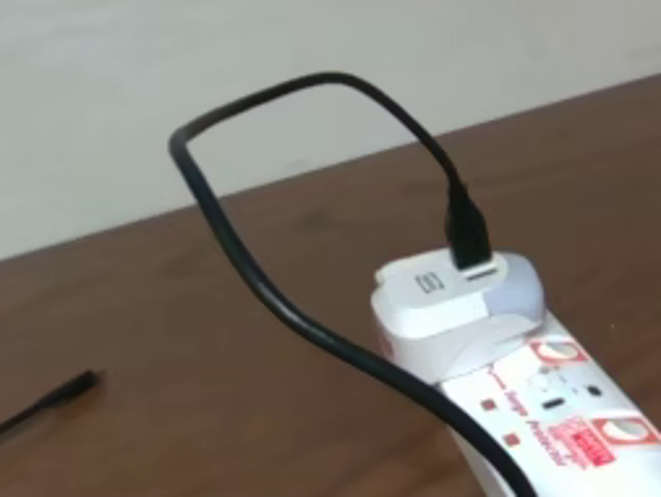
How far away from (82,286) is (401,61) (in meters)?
0.270

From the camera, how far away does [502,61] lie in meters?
0.625

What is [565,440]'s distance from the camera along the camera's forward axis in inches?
11.86

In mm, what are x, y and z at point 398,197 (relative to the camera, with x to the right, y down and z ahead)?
(45, -33, 562)

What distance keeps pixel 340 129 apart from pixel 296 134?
3.3cm

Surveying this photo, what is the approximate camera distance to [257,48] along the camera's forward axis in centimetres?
58.6

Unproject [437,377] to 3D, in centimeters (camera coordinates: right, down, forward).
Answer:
(4.4, 5.3, 34.8)

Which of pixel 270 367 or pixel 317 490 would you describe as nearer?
pixel 317 490

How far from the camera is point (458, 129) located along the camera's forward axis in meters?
0.638

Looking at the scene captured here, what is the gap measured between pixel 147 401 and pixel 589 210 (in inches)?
10.69

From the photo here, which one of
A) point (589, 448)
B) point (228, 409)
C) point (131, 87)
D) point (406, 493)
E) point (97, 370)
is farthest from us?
point (131, 87)

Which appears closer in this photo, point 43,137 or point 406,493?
point 406,493

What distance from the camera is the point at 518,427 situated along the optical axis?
314mm

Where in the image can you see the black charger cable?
(273, 294)

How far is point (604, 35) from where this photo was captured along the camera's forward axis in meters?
0.634

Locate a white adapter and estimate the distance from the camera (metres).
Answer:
[455,294], 0.344 metres

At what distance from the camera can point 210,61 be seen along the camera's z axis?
1.914ft

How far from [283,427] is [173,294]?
0.158m

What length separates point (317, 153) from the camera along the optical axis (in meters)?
0.631
